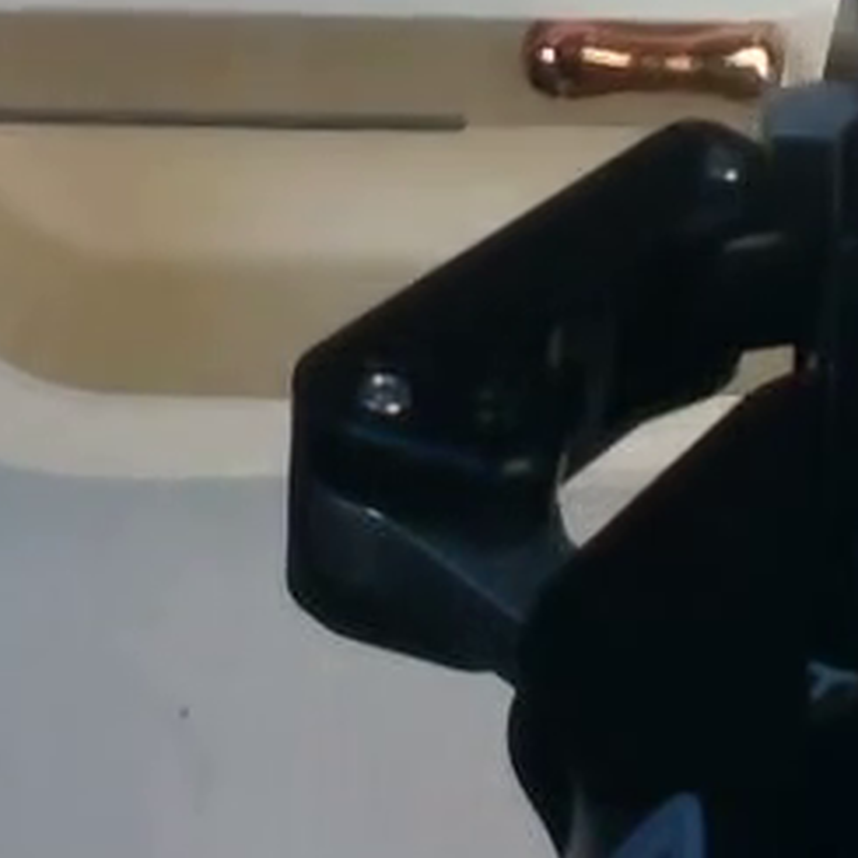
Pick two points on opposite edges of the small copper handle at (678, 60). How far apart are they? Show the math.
Physical size ≈ 4.3 cm
Endpoints: (526, 58), (782, 63)
Size in pixels = sqrt((782 - 526)^2 + (63 - 58)^2) = 256 px
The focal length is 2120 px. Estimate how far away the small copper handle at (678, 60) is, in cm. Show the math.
Distance from the camera = focal length * physical size / size in pixels = 2120 * 4.3 / 256 = 35.6 cm
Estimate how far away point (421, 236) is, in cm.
62.4
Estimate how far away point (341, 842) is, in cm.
68.5
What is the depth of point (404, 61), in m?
0.355
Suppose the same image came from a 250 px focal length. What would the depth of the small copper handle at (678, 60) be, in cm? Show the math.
Distance from the camera = focal length * physical size / size in pixels = 250 * 4.3 / 256 = 4.2 cm
